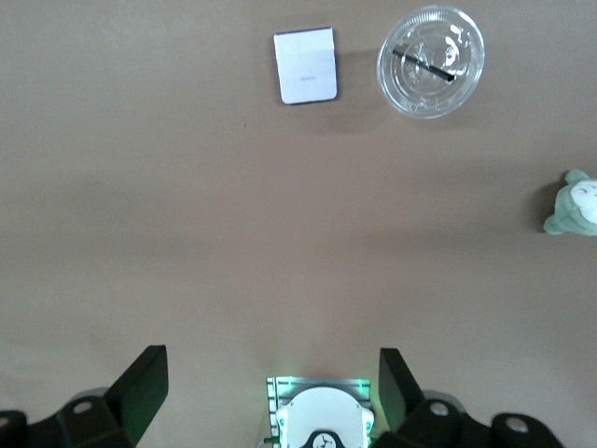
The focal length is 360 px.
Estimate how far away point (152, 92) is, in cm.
50.3
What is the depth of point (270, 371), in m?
0.684
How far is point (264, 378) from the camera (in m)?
0.692
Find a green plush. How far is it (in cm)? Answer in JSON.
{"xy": [575, 215], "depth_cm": 47.2}
